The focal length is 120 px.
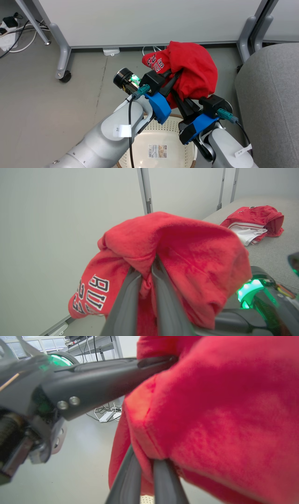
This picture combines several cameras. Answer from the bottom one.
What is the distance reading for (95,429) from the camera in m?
1.170

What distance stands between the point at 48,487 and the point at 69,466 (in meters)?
0.160

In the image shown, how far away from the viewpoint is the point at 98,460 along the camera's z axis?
79.6 cm

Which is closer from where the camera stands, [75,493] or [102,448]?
[75,493]

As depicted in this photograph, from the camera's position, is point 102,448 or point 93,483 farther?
point 102,448

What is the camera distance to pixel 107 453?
0.844 m

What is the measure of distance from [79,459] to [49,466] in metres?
0.230

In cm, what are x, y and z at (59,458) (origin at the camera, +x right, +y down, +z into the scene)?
(-70.1, 30.8, 87.7)

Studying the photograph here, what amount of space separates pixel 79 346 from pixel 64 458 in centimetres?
98.3

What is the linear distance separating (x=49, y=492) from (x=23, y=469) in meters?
0.441

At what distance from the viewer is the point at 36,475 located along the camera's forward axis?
764mm

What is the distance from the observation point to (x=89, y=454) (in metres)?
0.863

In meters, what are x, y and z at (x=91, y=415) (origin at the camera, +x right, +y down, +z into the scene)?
(-0.729, -0.042, 1.453)

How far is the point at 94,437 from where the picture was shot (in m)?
1.050

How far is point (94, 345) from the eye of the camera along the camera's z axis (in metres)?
0.993

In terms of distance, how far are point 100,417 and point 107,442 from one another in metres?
0.531

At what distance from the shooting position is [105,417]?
1319 millimetres

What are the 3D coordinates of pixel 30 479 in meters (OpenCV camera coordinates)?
(-0.817, 0.414, 0.739)

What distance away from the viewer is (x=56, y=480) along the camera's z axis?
2.298 feet

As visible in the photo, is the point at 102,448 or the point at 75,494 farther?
the point at 102,448

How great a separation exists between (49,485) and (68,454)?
0.262 metres
